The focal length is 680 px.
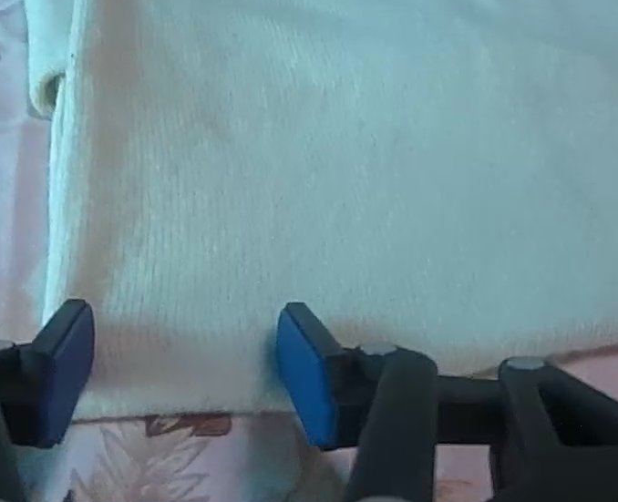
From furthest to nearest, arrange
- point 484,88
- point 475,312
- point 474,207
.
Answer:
1. point 484,88
2. point 474,207
3. point 475,312

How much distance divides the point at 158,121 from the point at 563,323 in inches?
5.27

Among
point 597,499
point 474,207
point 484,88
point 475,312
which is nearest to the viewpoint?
point 597,499

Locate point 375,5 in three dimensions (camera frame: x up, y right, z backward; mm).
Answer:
(101, 30, -271)

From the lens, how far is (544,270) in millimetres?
199

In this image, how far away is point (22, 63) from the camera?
0.697ft

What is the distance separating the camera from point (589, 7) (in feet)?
1.087

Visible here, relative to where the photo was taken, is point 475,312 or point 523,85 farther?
point 523,85

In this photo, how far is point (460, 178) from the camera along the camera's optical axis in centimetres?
21.9

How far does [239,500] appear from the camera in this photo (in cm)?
13.6

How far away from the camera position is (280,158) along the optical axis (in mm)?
207

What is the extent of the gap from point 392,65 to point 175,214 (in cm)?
11.2

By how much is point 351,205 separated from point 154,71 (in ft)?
0.252

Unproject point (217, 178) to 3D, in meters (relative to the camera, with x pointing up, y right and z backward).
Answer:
(0.021, -0.026, -0.195)

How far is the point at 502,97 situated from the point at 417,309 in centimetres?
10.9

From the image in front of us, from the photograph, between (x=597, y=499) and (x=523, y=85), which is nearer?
(x=597, y=499)

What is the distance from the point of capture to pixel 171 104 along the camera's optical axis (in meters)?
0.204

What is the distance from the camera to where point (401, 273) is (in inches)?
7.50

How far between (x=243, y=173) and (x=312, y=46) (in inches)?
2.84

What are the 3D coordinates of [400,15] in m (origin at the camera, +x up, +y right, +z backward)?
(0.096, 0.040, -0.269)

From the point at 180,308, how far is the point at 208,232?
0.026m

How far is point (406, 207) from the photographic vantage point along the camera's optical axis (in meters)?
0.207

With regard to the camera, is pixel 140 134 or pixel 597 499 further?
pixel 140 134
